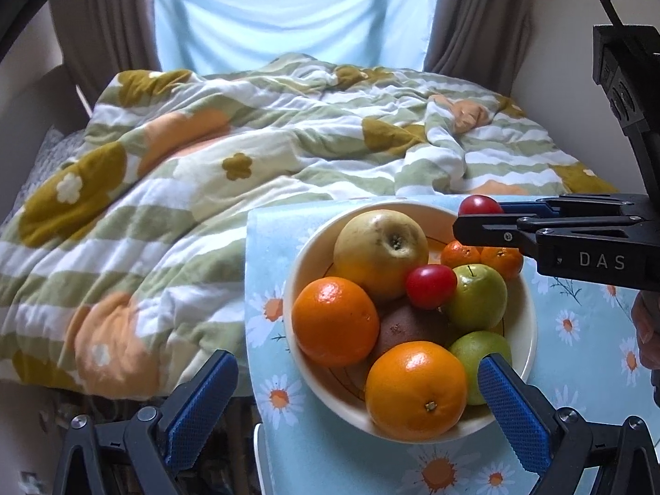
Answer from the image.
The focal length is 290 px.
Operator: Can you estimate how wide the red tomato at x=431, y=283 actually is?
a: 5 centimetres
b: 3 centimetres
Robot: b
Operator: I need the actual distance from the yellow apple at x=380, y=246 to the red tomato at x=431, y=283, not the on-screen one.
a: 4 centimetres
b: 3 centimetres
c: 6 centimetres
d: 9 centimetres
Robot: a
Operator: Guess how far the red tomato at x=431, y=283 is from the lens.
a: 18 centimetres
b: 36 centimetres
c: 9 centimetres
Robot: a
